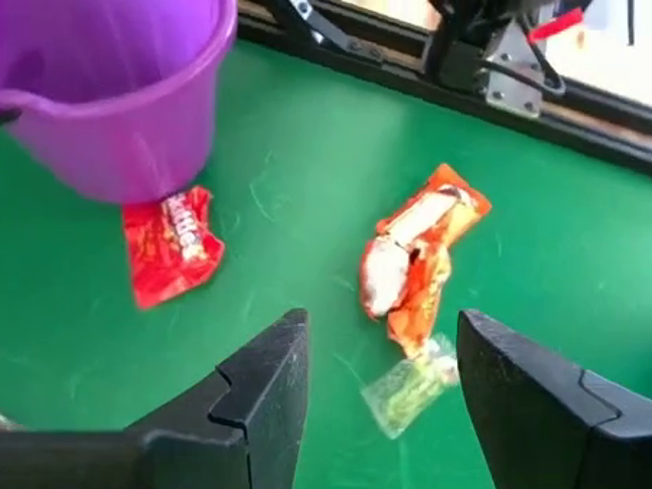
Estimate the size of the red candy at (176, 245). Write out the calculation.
Real size: about 6.1 cm
Edges: (130, 258), (214, 236)
Size in the image = sqrt((214 - 130)^2 + (258 - 236)^2) = 87 px
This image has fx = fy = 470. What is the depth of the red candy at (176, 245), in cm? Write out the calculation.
Depth = focal length * real size / size in the image = 470 * 6.1 / 87 = 33.0 cm
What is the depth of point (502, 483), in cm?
8.4
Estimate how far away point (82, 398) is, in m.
0.28
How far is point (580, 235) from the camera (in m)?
0.39
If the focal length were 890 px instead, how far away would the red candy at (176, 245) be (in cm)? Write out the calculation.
Depth = focal length * real size / size in the image = 890 * 6.1 / 87 = 62.4 cm
